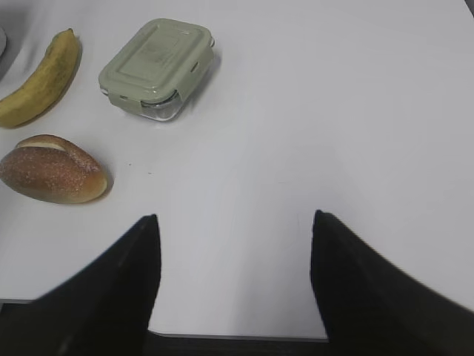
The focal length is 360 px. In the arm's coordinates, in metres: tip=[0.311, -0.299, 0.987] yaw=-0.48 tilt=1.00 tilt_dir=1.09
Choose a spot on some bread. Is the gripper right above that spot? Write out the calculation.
Bread: at (47, 168)
Where the gripper would land: (231, 339)
Error right in the picture ≈ -0.178 m
Error up in the picture ≈ 0.149 m
Picture right, in the arm's axes = (cos(yaw), sin(yaw)) = (cos(-0.48), sin(-0.48)) = (0.887, -0.462)
Picture up, in the arm's axes = (-sin(yaw), cos(yaw)) = (0.462, 0.887)
Move = error right × picture right + error up × picture up = -0.178 × (0.887, -0.462) + 0.149 × (0.462, 0.887) = (-0.089, 0.214) m
Goal = tip + move = (0.311, -0.299) + (-0.089, 0.214) = (0.222, -0.085) m
Length of the move = √((-0.089)² + 0.214²) = 0.232 m
Lined up (within 0.02 m)? 0.232 ≥ 0.02, so no
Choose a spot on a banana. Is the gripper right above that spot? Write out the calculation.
Banana: at (45, 85)
Where the gripper would land: (231, 339)
Error right in the picture ≈ -0.235 m
Error up in the picture ≈ 0.300 m
Picture right, in the arm's axes = (cos(yaw), sin(yaw)) = (cos(-0.48), sin(-0.48)) = (0.887, -0.462)
Picture up, in the arm's axes = (-sin(yaw), cos(yaw)) = (0.462, 0.887)
Move = error right × picture right + error up × picture up = -0.235 × (0.887, -0.462) + 0.300 × (0.462, 0.887) = (-0.070, 0.375) m
Goal = tip + move = (0.311, -0.299) + (-0.070, 0.375) = (0.241, 0.076) m
Length of the move = √((-0.070)² + 0.375²) = 0.381 m
Lined up (within 0.02 m)? 0.381 ≥ 0.02, so no
